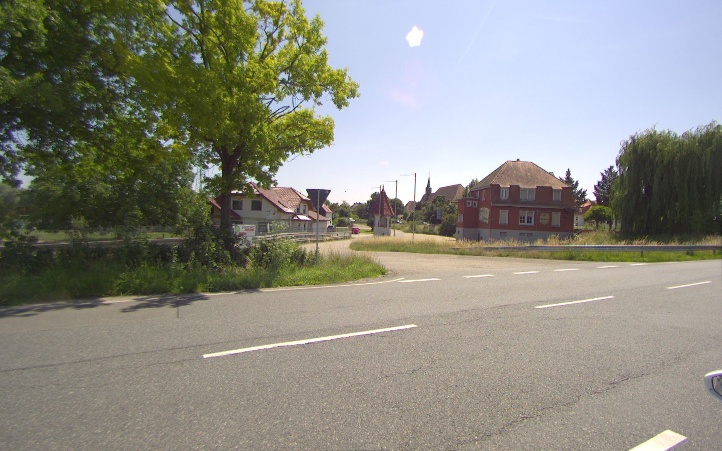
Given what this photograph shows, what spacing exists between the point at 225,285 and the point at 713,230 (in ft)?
155

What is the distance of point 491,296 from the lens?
8.00m

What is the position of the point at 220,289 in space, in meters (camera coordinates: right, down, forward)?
(-3.14, 1.30, 8.15)

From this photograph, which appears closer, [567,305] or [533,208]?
[567,305]

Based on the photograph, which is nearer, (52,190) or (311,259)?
(311,259)

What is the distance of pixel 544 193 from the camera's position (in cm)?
5702

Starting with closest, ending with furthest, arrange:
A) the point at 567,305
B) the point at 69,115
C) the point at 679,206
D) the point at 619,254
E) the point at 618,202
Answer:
the point at 567,305 < the point at 69,115 < the point at 619,254 < the point at 679,206 < the point at 618,202

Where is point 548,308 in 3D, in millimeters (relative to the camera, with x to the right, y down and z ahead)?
(3480, 1446, 6966)

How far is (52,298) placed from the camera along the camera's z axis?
6.94 meters

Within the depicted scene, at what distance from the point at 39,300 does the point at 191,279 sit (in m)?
2.63

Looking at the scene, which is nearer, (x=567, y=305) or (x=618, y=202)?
(x=567, y=305)

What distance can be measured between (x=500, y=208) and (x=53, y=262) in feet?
183

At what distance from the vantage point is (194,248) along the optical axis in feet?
36.5

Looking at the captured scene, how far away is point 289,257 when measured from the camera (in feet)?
43.4

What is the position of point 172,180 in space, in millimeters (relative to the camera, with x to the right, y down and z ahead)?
(-20071, -4841, 38758)

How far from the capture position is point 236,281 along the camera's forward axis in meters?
8.77

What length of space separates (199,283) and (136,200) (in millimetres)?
29161

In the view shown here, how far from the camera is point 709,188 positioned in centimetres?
4057

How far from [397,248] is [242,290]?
19608mm

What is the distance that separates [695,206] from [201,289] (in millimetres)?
53875

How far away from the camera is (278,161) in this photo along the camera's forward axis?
16561 mm

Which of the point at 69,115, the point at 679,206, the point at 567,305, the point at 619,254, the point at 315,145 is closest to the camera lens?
the point at 567,305

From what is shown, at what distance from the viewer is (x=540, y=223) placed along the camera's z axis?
5676 centimetres
